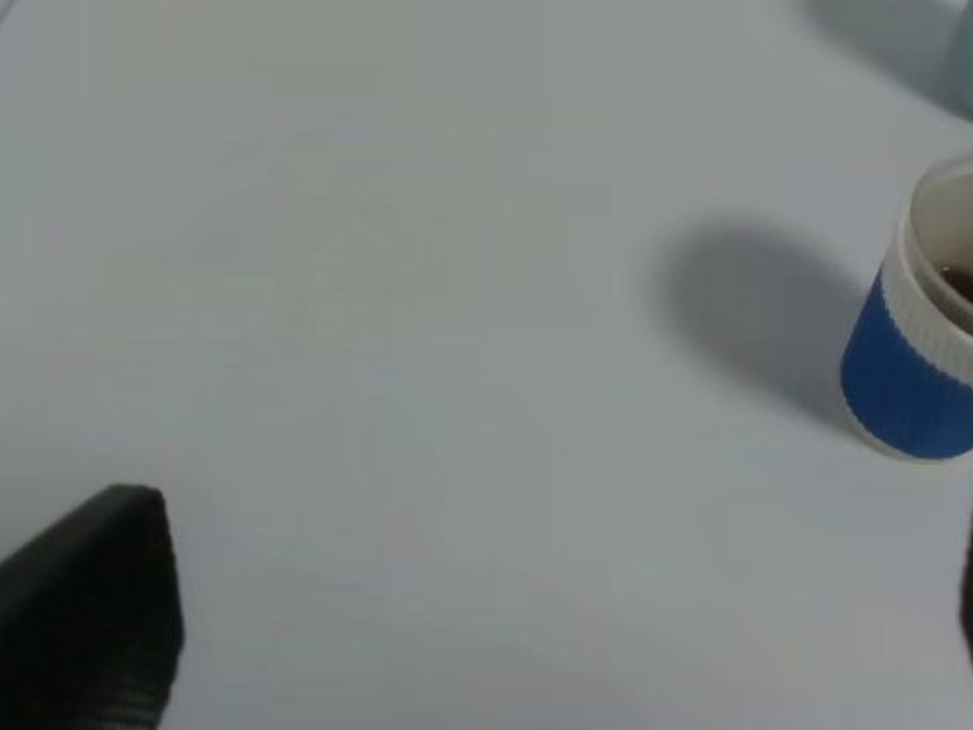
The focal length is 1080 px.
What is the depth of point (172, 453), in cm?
35.0
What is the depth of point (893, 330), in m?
0.323
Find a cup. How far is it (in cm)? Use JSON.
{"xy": [959, 340], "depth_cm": 29.6}
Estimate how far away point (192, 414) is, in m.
0.360
